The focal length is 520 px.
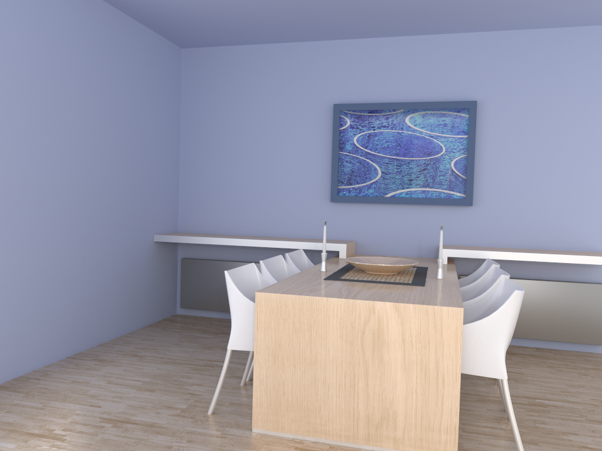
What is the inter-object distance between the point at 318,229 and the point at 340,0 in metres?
2.01

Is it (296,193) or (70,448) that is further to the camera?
(296,193)

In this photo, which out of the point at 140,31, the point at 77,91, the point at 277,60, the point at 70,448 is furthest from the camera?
the point at 277,60

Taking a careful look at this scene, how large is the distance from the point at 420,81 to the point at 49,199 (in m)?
3.19

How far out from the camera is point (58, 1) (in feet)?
11.7

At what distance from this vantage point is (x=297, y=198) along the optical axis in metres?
4.98

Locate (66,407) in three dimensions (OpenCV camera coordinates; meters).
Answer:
(-1.30, 1.01, 2.90)

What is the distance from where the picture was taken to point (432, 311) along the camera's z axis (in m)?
2.40

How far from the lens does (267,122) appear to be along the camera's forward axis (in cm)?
503

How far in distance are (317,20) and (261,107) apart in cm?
104

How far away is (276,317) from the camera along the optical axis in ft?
8.53

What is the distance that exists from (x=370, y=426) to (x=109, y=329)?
2612mm

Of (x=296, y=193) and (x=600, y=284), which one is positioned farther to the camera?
(x=296, y=193)

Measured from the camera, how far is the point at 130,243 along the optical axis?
4.51m

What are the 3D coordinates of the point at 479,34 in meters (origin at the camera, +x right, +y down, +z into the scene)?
(1.54, -1.65, 4.50)

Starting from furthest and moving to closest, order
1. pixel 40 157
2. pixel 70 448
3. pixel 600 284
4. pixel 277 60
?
pixel 277 60 > pixel 600 284 > pixel 40 157 > pixel 70 448

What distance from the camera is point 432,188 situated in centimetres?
458

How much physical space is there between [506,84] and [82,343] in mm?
4043

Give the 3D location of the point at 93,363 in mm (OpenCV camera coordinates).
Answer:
(-1463, 975, 3671)

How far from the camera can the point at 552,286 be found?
4.34 meters

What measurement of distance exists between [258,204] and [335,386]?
280cm

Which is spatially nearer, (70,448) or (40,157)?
(70,448)

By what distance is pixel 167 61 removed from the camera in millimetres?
4996
